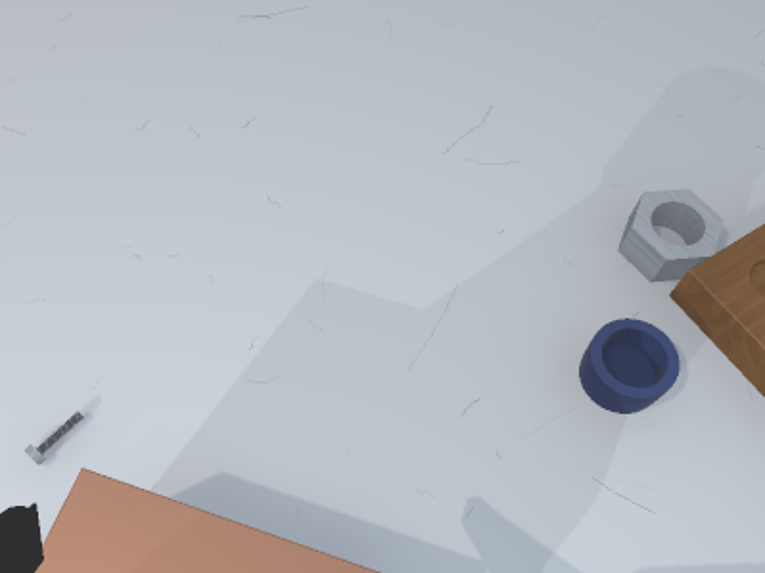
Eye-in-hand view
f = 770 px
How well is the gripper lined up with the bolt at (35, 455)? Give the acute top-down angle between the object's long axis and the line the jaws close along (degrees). 46
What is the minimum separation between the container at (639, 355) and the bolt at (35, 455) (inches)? 7.2
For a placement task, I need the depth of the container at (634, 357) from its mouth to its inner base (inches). 0.5
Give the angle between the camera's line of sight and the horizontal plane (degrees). 59
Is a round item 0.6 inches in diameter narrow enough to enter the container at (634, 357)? yes
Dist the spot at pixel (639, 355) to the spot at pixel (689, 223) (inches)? 2.5
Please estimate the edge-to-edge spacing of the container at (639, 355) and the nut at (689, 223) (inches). 1.2
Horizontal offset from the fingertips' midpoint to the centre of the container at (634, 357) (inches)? 5.2
